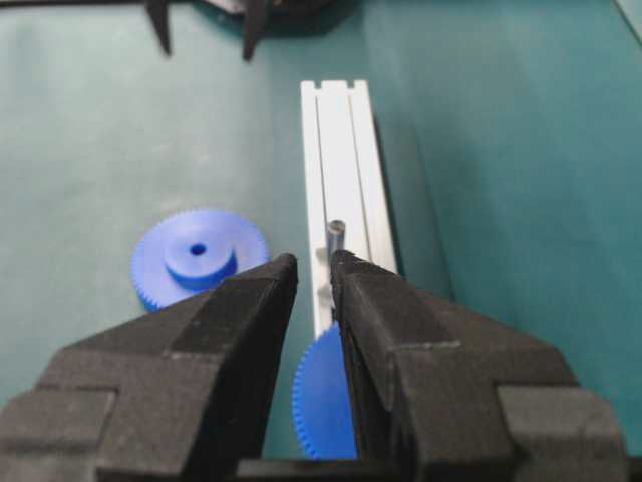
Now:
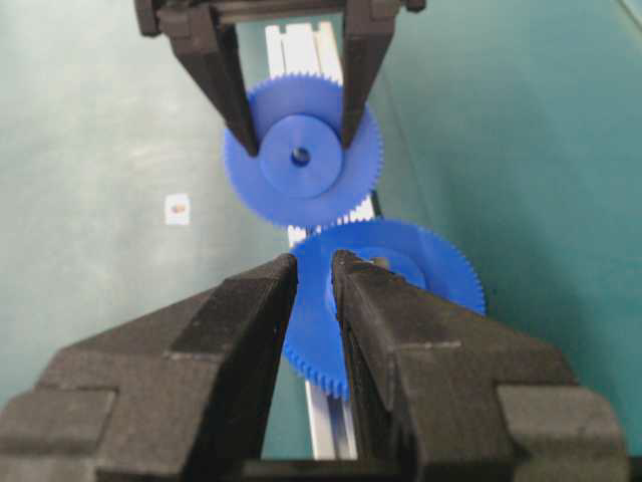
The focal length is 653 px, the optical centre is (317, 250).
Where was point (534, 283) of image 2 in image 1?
hidden
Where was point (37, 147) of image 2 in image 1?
[67, 191]
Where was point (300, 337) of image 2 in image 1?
[321, 434]
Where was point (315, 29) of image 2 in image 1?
[350, 87]
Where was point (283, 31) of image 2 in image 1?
[318, 87]
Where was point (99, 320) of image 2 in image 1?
hidden
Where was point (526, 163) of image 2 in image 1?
[554, 246]
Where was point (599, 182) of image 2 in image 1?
[627, 272]
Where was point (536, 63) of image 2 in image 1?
[570, 137]
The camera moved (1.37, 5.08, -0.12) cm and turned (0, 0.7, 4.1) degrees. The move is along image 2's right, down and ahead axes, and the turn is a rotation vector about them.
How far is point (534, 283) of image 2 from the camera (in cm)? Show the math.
Match in image 1: hidden, so can't triangulate
Depth ≈ 42.9 cm
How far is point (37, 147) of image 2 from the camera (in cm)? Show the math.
Match in image 1: (67, 191)
Lens distortion: small
Corrected for the turn = (67, 191) rotated by (0, -0.7, -4.1) degrees = (54, 209)
Parallax in y = 209 - 147 = 62 px
Pixels from centre = 209 - 250 = -41 px
Depth = (focal length * move down - pixels from centre * move ahead) / parallax = (653 * 5.08 - (-41) * (-0.12)) / 62 = (3317.24 - 4.92) / 62 = 3312.32 / 62 = 53.4 cm
